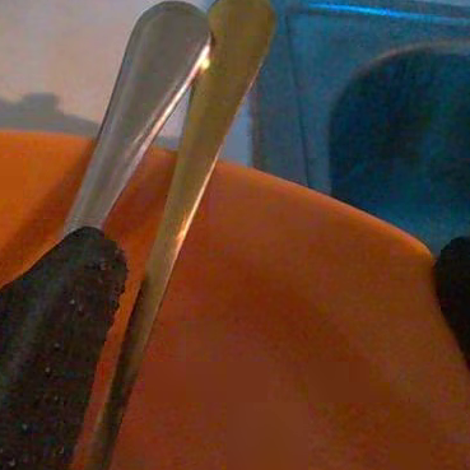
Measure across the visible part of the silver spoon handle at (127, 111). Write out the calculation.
True span ≈ 5.1 cm
Edge pixels: (74, 200), (192, 5)
Apparent span = √((192 − 74)² + (200 − 5)²) = 228 px
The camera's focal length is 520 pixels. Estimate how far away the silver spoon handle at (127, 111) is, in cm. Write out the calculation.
Distance from the camera = focal length × true span / apparent span = 520 × 5.1 / 228 = 11.6 cm
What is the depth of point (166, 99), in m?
0.109
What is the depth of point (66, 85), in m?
0.246
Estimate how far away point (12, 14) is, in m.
0.273
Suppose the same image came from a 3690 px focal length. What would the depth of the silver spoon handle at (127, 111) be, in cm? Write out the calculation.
Distance from the camera = focal length × true span / apparent span = 3690 × 5.1 / 228 = 82.5 cm
